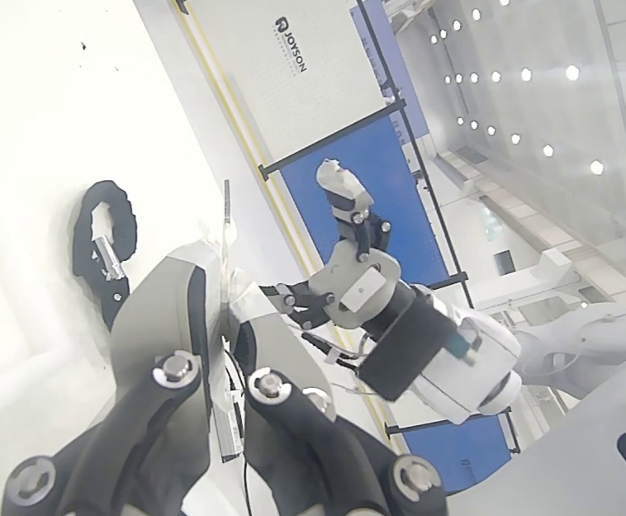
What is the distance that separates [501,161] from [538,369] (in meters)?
7.072

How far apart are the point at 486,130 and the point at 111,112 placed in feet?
24.030

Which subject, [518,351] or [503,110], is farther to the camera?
[503,110]

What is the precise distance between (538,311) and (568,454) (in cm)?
623.7

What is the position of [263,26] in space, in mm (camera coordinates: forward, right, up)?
(2771, -335, 1602)

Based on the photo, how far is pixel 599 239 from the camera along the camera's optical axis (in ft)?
19.405

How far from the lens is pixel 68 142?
17.43 inches

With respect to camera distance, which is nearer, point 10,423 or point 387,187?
point 10,423

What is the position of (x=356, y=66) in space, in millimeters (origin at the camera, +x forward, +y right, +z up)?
(2816, 284, 1287)

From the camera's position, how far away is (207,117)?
2.757m

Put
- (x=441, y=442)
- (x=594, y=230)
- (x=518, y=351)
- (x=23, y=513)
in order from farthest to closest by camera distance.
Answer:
(x=594, y=230)
(x=441, y=442)
(x=518, y=351)
(x=23, y=513)

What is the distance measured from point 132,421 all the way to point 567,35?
648.1cm

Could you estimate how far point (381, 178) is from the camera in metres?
3.107

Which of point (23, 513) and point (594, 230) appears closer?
point (23, 513)

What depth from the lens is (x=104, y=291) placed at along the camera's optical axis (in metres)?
0.383

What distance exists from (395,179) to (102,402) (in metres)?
2.943

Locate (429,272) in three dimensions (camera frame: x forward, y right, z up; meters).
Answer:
(3.353, 0.911, -0.123)

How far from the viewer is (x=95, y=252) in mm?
390

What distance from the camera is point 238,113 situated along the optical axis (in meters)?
3.022

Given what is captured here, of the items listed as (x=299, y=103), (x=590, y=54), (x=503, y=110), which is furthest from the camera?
(x=503, y=110)

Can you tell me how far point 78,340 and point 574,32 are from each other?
20.669ft

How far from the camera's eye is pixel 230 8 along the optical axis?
2.749 meters

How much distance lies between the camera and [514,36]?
19.610 ft
